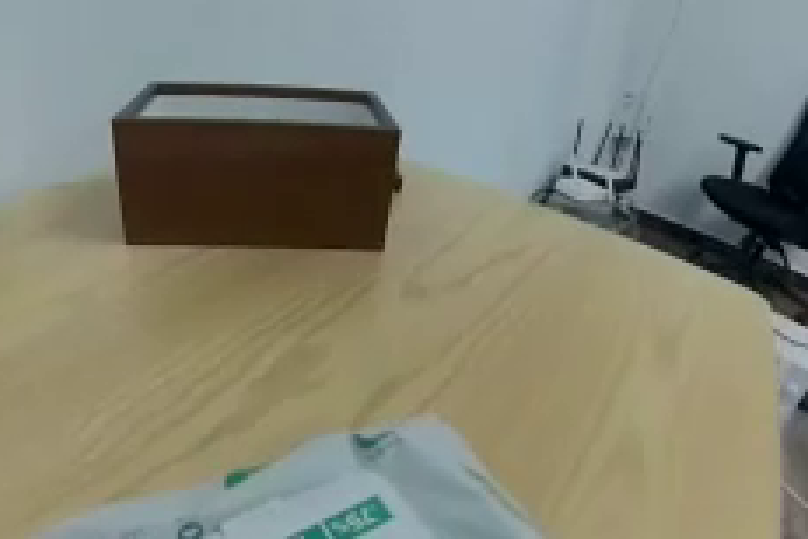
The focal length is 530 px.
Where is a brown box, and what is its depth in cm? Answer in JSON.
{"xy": [215, 162], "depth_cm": 36.2}
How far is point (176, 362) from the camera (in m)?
0.290
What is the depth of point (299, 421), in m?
0.265
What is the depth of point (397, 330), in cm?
33.8
